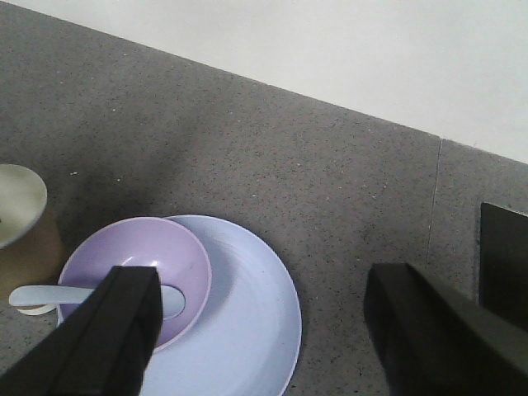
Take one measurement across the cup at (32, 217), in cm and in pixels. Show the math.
Physical size ≈ 9.4 cm
Opposite edges: (32, 171), (32, 283)
Apparent size = 283 - 171 = 112 px
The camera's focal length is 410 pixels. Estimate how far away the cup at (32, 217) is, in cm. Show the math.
Depth = focal length · physical size / apparent size = 410 · 9.4 / 112 = 34.4 cm
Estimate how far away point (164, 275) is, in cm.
42.3
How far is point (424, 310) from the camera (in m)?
0.09
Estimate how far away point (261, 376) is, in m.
0.37
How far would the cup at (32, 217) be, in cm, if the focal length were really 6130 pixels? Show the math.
Depth = focal length · physical size / apparent size = 6130 · 9.4 / 112 = 514.5 cm
